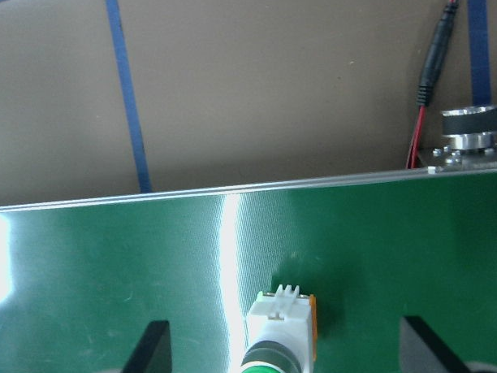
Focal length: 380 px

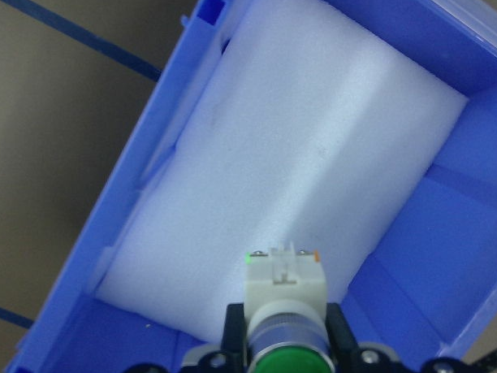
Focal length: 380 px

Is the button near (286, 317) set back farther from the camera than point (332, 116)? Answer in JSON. {"answer": false}
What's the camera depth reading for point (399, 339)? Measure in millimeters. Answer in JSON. {"answer_mm": 231}
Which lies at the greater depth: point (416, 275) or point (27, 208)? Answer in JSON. {"answer": "point (27, 208)"}
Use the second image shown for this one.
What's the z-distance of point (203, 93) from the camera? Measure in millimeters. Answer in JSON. {"answer_mm": 268}
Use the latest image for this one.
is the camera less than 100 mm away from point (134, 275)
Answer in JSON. {"answer": false}
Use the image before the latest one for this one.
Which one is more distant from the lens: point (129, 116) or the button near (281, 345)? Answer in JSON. {"answer": "point (129, 116)"}
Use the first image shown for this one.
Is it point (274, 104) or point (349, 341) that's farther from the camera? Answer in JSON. {"answer": "point (274, 104)"}
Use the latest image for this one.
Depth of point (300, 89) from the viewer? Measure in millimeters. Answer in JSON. {"answer_mm": 272}
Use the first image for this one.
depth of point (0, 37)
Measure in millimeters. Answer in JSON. {"answer_mm": 320}
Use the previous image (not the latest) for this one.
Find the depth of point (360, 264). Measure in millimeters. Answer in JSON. {"answer_mm": 201}
